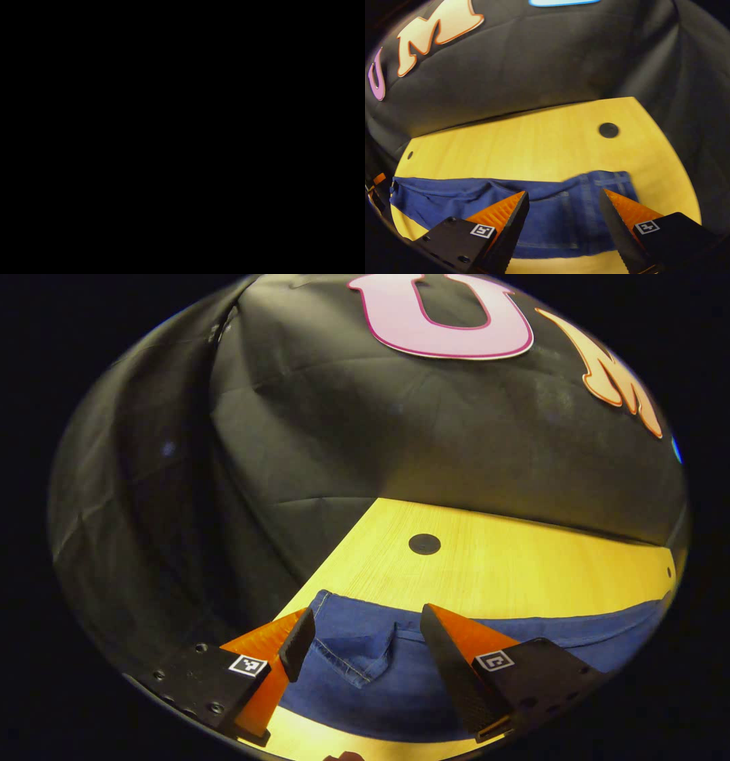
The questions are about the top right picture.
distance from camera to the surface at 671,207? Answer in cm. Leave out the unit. 14.2
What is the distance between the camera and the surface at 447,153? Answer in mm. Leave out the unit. 302
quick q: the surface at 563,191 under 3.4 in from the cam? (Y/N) N
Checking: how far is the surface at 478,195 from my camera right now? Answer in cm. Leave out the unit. 21.8
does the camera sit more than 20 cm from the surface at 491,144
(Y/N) Y
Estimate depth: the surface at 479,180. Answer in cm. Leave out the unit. 23.8
